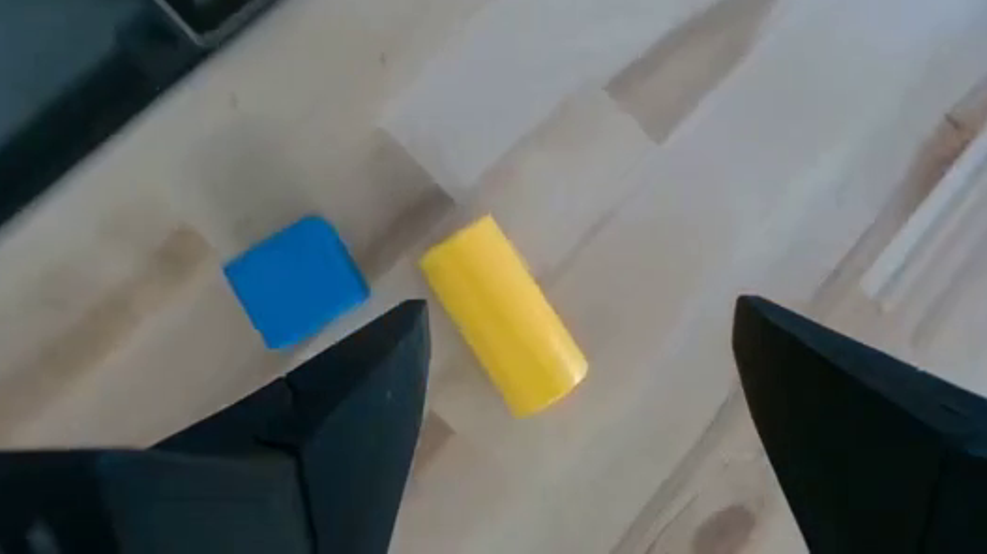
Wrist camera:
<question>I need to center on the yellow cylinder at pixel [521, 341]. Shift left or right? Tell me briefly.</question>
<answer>I'm going with left.</answer>
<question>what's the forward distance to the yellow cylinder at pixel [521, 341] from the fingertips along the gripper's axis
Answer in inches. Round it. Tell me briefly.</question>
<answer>3 inches in the pointing direction.</answer>
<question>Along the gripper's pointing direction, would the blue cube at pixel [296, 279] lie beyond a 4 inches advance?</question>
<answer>Nope.</answer>
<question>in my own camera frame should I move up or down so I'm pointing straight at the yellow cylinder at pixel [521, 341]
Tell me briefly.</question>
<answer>That's a move down.</answer>
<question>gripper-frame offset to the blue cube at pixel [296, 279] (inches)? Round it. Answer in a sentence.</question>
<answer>Move the gripper 3 inches left, 1 inch down and 3 inches forward.</answer>
